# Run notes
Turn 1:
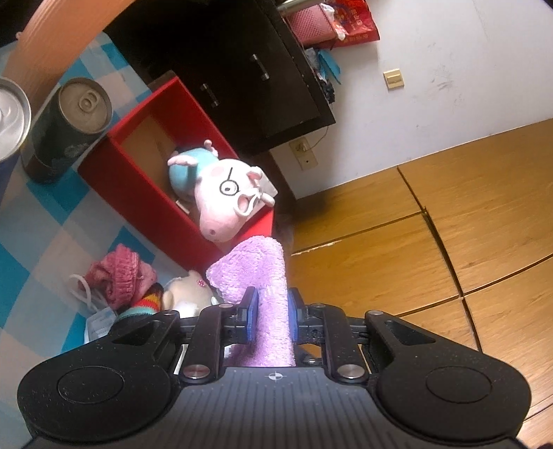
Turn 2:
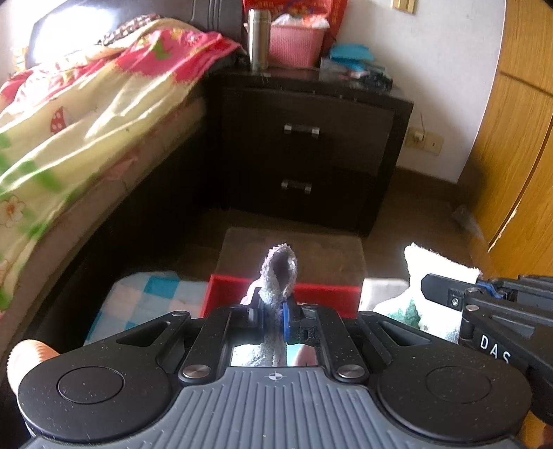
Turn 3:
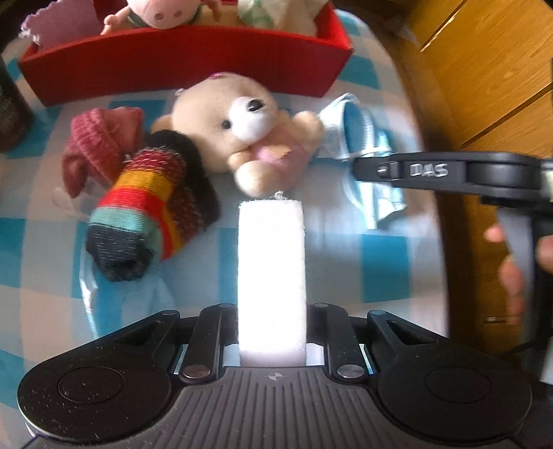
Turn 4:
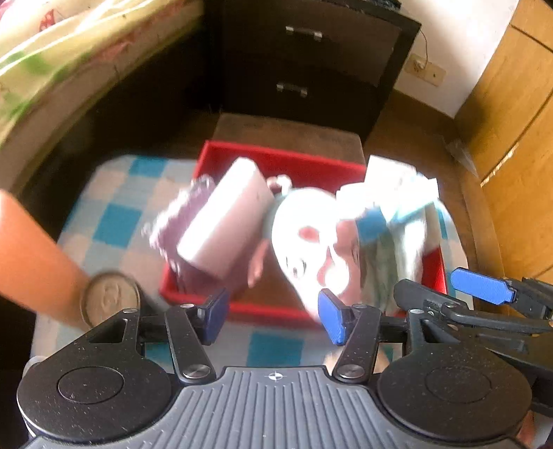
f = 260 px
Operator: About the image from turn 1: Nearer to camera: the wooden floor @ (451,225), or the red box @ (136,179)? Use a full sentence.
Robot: For the wooden floor @ (451,225) versus the red box @ (136,179), closer to the camera is the red box.
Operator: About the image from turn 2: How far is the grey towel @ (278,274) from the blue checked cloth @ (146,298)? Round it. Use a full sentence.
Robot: distance from the grey towel @ (278,274) to the blue checked cloth @ (146,298) is roughly 13 inches
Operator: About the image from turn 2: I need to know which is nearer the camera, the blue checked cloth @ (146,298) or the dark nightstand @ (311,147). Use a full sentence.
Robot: Weighing the blue checked cloth @ (146,298) against the dark nightstand @ (311,147) for camera distance, the nearer is the blue checked cloth.
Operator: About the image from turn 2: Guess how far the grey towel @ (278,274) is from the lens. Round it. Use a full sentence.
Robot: By my estimate, the grey towel @ (278,274) is 5 inches from the camera.
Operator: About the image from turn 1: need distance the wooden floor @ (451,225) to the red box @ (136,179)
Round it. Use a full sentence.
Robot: In the real scene, the wooden floor @ (451,225) and the red box @ (136,179) are separated by 37 inches, point to point.
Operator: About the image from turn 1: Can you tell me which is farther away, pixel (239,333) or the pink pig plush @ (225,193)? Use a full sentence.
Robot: Comparing the pink pig plush @ (225,193) and pixel (239,333), the more distant object is the pink pig plush @ (225,193).
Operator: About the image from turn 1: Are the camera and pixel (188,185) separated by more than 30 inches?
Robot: no
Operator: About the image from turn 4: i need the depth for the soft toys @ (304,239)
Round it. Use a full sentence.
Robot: The image puts the soft toys @ (304,239) at a depth of 7 inches.
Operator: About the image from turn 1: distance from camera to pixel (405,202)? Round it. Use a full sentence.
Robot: The depth of pixel (405,202) is 40 inches.
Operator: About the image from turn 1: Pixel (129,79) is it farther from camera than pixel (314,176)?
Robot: no
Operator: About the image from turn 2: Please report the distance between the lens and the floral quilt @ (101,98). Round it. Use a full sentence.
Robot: The distance between the lens and the floral quilt @ (101,98) is 19 inches.
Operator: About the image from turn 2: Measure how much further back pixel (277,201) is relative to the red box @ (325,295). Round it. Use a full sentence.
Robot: From the viewpoint, pixel (277,201) is farther than the red box @ (325,295) by approximately 20 inches.
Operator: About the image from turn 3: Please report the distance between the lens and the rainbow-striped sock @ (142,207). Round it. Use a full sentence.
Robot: The depth of the rainbow-striped sock @ (142,207) is 5 inches.
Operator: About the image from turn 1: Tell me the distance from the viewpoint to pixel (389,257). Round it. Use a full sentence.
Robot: The camera is separated from pixel (389,257) by 34 inches.
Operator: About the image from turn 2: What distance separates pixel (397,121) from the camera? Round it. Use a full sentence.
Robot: Along the camera's viewing axis, pixel (397,121) is 22 inches out.
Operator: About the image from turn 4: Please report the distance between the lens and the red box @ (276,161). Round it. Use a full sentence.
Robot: The red box @ (276,161) is at a depth of 12 inches.
